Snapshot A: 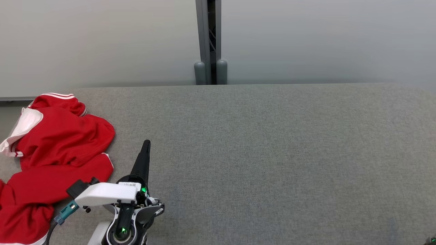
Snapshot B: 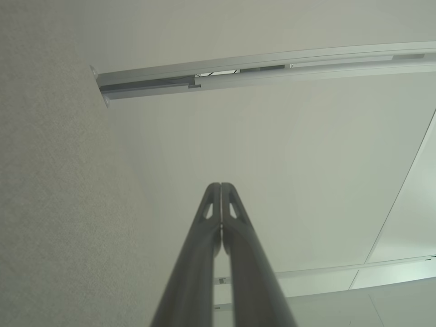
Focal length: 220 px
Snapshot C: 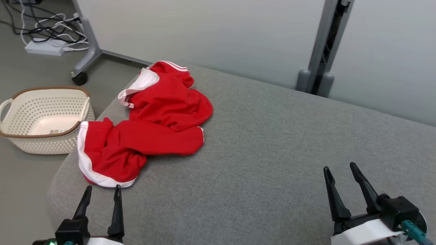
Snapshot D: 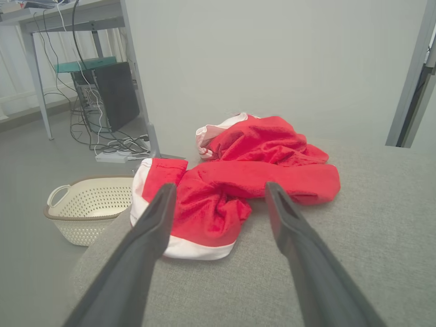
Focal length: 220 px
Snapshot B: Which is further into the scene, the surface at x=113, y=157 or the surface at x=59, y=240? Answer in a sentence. It would be the surface at x=113, y=157.
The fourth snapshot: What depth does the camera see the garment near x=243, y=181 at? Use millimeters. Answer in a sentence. The camera is 255 millimetres from the garment near x=243, y=181.
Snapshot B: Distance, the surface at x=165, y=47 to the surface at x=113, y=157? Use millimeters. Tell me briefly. Estimated: 345 millimetres.
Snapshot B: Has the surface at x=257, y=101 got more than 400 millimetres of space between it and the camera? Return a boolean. true
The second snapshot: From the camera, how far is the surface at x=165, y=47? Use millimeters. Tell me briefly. About 553 millimetres.
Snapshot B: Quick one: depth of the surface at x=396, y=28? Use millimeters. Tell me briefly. 518 millimetres or so.
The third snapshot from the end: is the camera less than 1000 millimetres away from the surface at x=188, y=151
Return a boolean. true
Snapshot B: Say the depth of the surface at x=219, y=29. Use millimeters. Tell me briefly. Roughly 534 millimetres.
